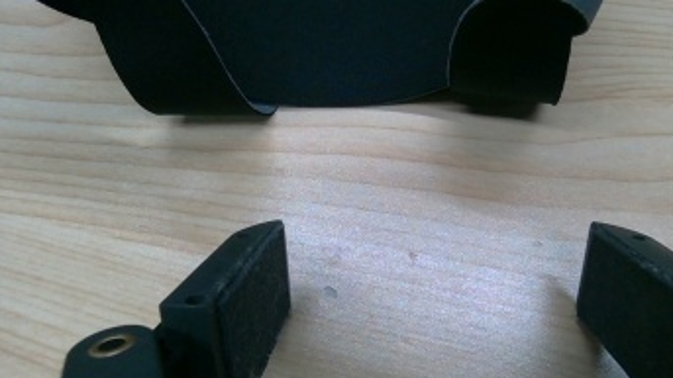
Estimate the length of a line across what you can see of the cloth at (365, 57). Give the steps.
Real size: about 11.6 cm
Opposite edges: (108, 57), (568, 57)
Size in pixels = 568 - 108 = 460 px
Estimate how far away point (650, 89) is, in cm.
14.1
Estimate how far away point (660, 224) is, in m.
0.118
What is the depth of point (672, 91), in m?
0.141
